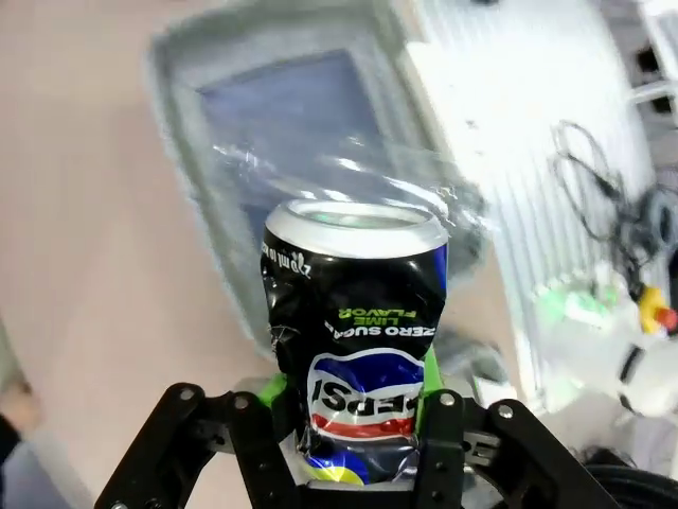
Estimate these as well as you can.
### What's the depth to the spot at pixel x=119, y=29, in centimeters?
around 32.1 centimeters

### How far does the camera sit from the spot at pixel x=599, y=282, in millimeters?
around 566 millimeters

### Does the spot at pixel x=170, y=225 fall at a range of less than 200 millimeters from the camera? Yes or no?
no

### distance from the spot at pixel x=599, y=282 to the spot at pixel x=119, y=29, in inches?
around 31.4 inches

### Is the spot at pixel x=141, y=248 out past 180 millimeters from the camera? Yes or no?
yes

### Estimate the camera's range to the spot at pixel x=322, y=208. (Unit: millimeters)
around 120 millimeters

